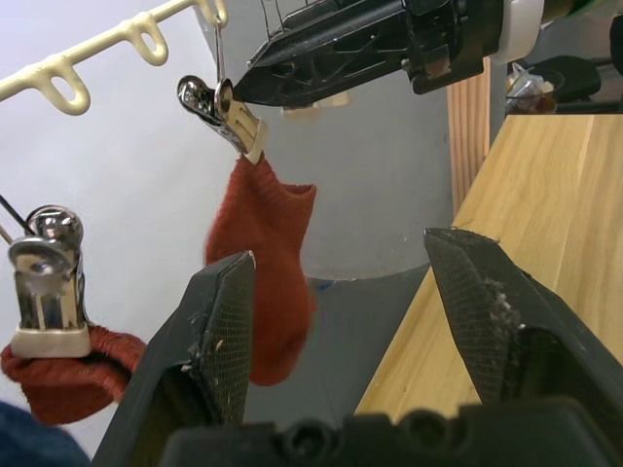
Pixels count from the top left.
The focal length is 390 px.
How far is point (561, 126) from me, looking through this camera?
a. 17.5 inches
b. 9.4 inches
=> a.
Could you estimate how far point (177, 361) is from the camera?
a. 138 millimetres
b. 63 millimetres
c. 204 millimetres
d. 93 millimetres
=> b.
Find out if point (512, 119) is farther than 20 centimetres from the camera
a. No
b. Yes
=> b.
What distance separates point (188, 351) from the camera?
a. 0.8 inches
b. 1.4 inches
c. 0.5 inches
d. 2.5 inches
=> d.
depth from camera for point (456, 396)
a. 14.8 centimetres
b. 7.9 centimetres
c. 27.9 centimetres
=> c.
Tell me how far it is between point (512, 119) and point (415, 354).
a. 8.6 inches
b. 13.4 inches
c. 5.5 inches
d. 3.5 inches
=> b.
